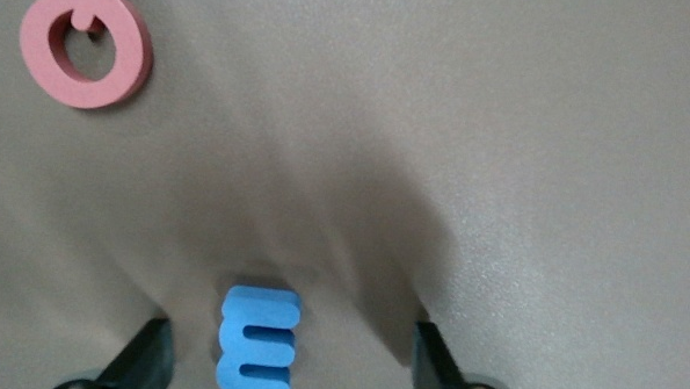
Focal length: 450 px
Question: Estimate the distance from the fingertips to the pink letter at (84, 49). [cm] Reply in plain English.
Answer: Distance from the claw tips to the pink letter at (84, 49) is estimated at 12 centimeters.

